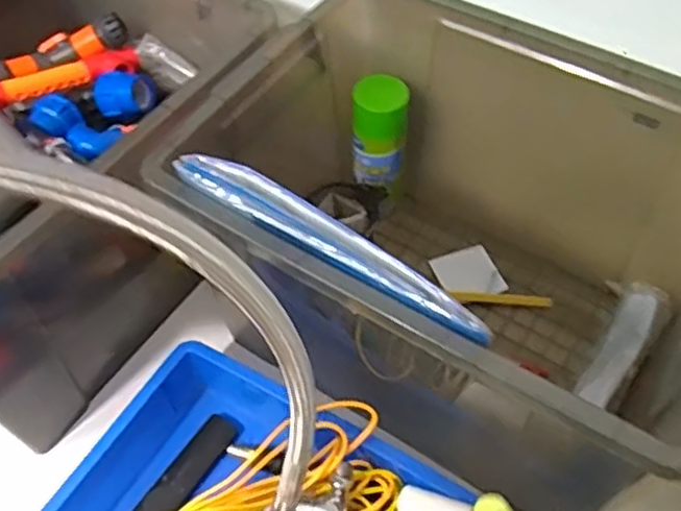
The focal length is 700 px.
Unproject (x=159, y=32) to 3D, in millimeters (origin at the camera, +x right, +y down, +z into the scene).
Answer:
(-224, -275, 869)

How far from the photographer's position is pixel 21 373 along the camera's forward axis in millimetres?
778

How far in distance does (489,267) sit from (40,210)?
0.525 metres

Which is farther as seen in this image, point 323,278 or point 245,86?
point 245,86

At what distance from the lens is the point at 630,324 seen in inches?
29.75

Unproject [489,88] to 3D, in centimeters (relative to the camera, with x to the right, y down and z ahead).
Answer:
(17.0, -19.0, 80.0)

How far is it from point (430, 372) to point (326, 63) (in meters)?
0.354

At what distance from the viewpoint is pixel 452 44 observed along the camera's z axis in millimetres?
774

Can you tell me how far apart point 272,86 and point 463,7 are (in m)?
0.218

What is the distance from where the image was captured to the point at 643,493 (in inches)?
28.08

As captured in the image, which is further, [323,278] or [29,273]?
[29,273]

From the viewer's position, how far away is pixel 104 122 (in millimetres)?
819

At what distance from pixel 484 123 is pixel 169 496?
21.52 inches

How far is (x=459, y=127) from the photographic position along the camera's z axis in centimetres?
85.8

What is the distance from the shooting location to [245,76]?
676 millimetres

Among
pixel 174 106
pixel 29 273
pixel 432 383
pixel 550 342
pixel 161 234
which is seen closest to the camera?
pixel 161 234

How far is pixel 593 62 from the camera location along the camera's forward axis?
2.261ft

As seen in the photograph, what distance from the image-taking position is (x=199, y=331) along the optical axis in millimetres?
853

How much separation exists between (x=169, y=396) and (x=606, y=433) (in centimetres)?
45.8

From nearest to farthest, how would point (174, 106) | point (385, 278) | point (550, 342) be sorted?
point (385, 278)
point (174, 106)
point (550, 342)

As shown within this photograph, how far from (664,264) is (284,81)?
0.463 metres

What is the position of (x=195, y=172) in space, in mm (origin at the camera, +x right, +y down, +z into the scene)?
(-119, -68, 578)
